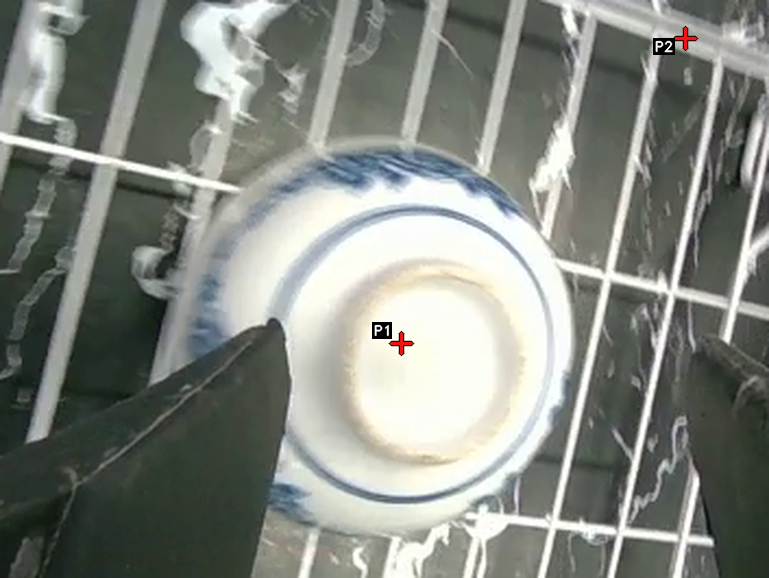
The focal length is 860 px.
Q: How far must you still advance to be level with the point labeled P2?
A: ~161 mm
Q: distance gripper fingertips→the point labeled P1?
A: ~55 mm
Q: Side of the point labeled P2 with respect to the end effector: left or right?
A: Right
